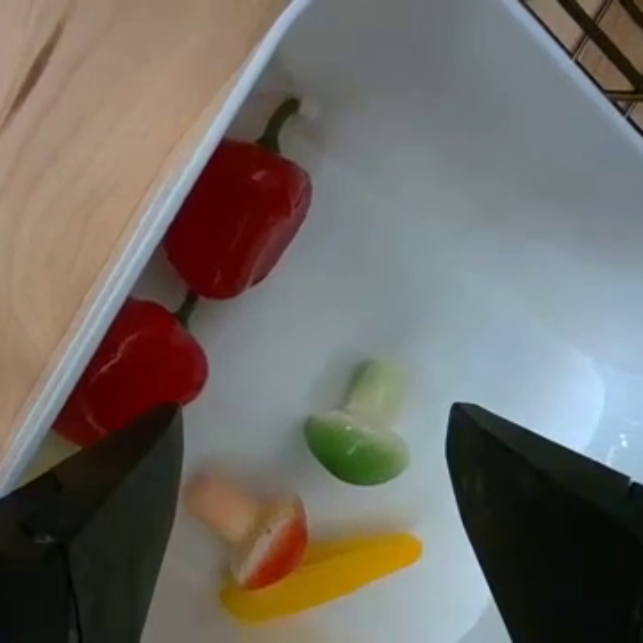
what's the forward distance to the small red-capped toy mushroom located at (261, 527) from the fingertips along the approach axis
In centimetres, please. Roughly 4.3 cm.
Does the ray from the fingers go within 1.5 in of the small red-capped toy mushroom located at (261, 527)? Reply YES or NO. NO.
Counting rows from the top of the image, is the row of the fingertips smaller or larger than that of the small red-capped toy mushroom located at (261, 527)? Smaller.
